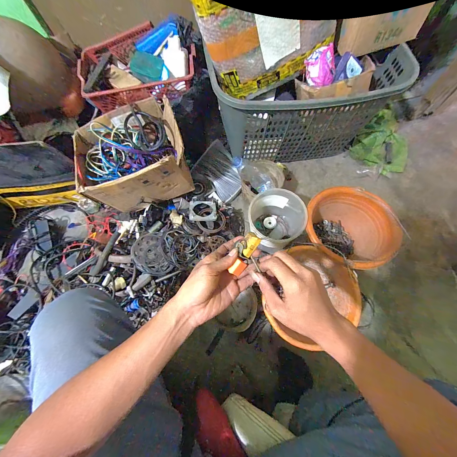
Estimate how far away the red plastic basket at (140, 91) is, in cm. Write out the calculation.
Endpoints: (78, 77), (196, 52)
Physical size ≈ 37.7 cm
Size in the image = √((196 - 78)² + (77 - 52)²) = 121 px
Focal length ≈ 210 px
Depth = focal length × physical size / size in the image = 210 × 37.7 / 121 = 65.4 cm
